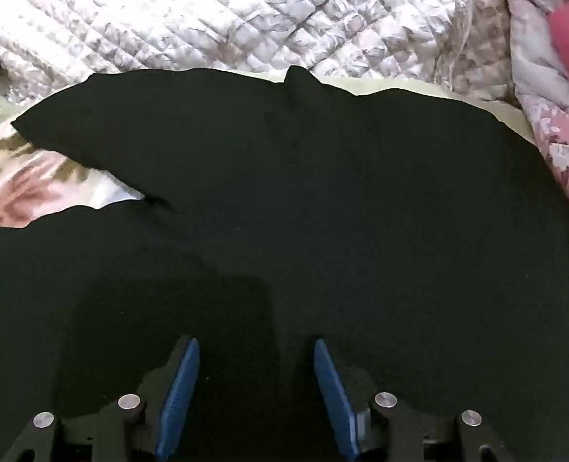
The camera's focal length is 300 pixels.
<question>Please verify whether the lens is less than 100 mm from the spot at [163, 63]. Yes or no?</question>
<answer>no</answer>
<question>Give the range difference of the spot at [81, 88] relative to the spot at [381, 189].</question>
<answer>125 mm</answer>
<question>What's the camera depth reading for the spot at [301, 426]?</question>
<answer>93 mm</answer>
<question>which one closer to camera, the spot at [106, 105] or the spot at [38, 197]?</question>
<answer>the spot at [38, 197]</answer>
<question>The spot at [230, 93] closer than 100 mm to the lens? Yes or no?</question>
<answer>no</answer>
